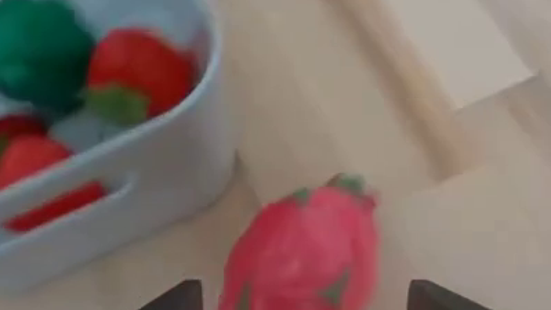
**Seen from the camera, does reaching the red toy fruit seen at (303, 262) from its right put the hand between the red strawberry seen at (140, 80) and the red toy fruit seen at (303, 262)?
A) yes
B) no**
B

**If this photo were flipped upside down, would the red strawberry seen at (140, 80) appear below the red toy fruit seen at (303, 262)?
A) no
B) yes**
B

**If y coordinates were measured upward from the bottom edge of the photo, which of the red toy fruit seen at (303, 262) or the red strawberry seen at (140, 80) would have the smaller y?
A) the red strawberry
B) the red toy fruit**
B

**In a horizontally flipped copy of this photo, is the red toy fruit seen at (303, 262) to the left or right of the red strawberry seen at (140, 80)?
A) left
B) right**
A

